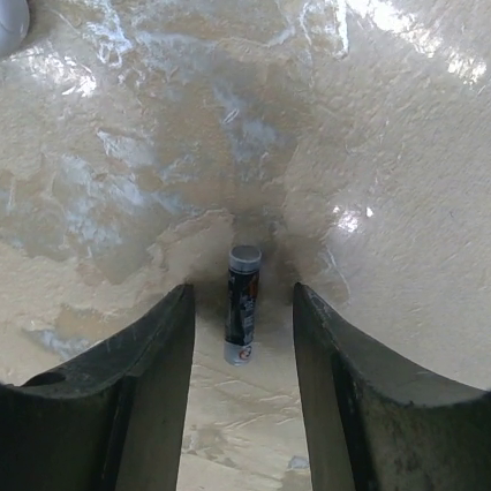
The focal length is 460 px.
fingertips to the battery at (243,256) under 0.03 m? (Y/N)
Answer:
Y
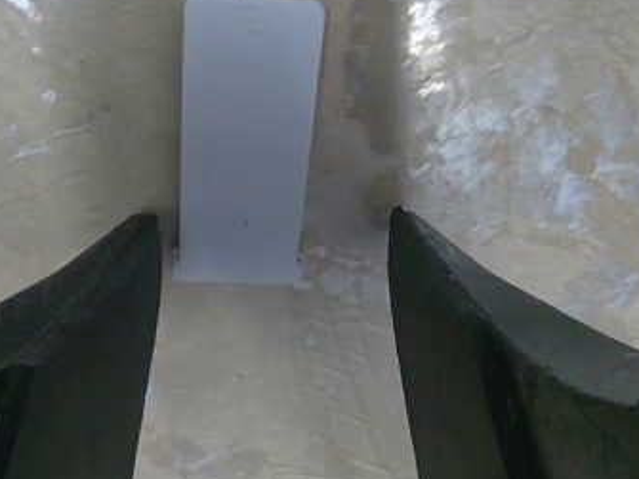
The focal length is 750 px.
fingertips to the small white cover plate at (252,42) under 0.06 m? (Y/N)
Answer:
Y
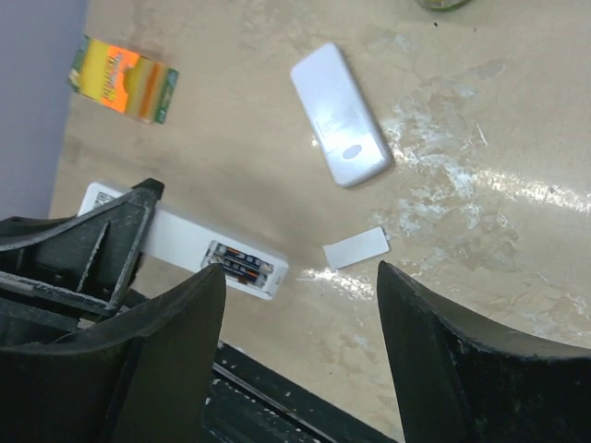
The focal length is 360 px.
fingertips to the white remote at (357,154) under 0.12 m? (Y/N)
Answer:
N
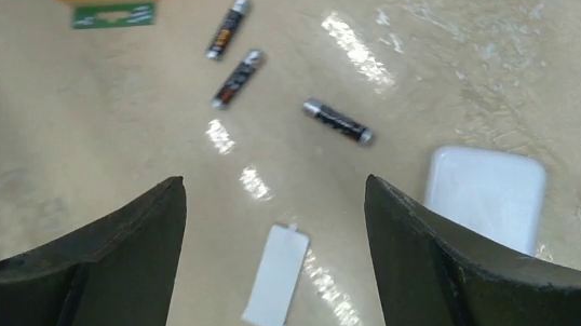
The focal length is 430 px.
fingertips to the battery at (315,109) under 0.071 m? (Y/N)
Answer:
N
